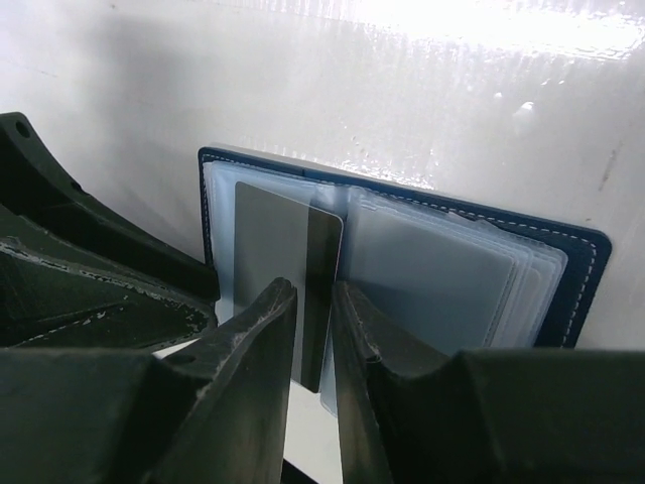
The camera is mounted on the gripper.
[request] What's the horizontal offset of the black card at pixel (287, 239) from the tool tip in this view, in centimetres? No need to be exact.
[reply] 1cm to the left
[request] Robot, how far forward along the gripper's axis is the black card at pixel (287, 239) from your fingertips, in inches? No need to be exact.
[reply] 1in
